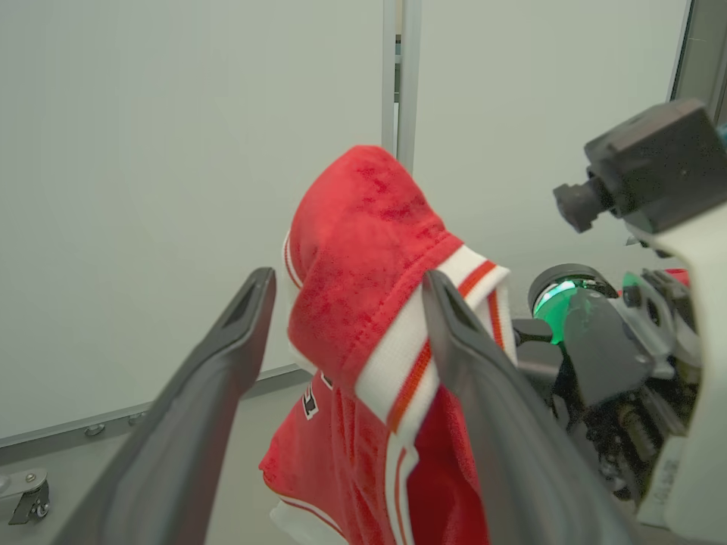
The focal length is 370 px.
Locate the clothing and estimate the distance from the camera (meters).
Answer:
(359, 288), 0.108 meters

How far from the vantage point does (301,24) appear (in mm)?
640

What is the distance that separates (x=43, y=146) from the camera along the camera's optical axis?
527 millimetres

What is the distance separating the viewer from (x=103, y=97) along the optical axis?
542 mm

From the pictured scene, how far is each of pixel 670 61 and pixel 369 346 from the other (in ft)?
5.076

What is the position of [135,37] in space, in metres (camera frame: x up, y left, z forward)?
(0.367, 0.354, 0.533)

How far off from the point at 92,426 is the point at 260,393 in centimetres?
36.2

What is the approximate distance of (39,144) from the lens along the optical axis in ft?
1.718

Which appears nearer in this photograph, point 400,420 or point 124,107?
point 400,420

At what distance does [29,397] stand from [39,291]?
0.218 meters

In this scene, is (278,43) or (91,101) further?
(278,43)

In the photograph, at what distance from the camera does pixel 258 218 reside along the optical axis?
72.9cm

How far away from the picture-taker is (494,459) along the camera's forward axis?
0.065 m

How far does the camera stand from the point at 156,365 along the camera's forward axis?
73.3cm

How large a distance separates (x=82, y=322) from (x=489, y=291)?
768mm

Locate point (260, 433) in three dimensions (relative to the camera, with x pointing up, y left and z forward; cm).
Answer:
(-34.3, 21.7, 78.6)

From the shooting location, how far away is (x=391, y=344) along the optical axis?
10.5cm

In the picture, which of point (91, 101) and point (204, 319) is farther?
point (204, 319)
